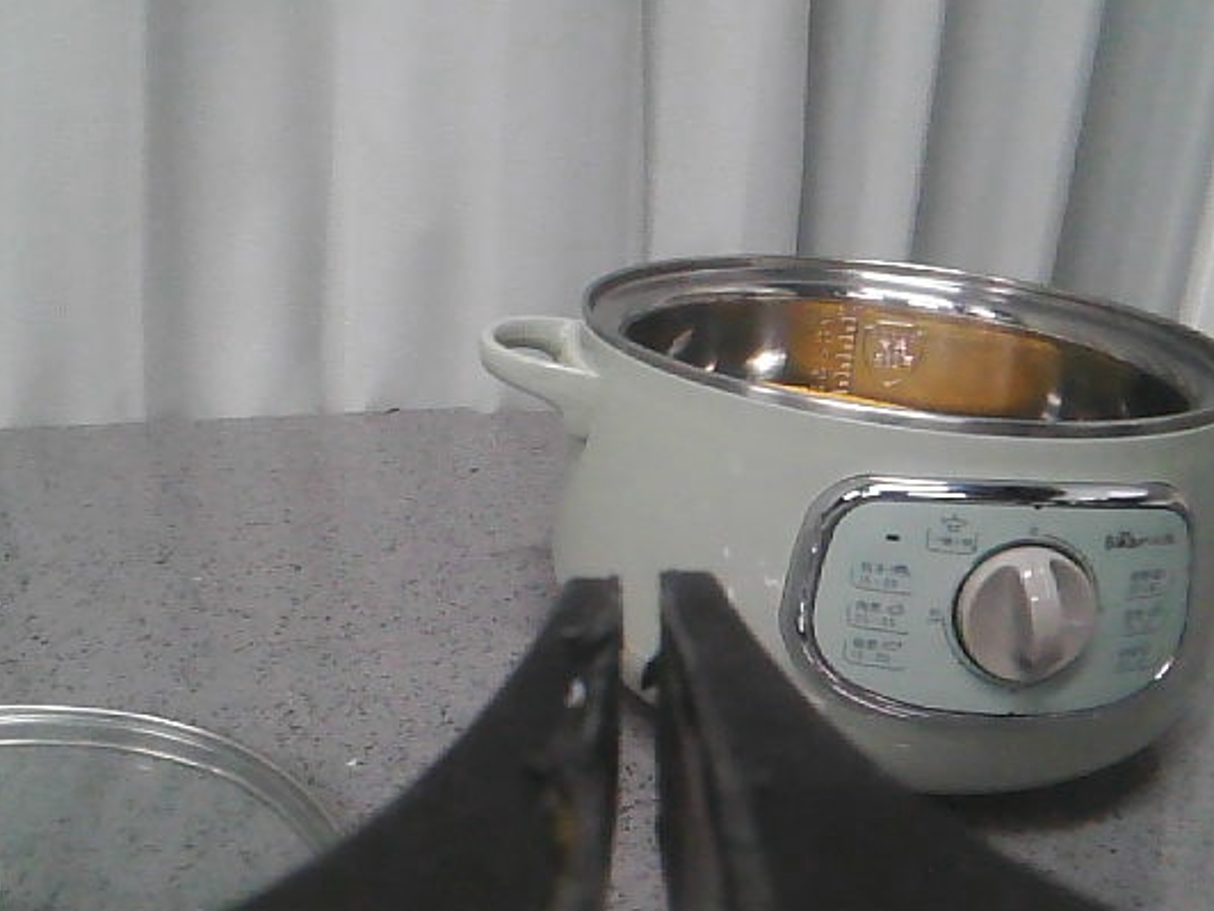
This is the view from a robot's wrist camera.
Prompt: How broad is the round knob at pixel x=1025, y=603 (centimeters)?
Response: 4.0 cm

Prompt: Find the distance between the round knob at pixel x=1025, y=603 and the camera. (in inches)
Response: 12.4 in

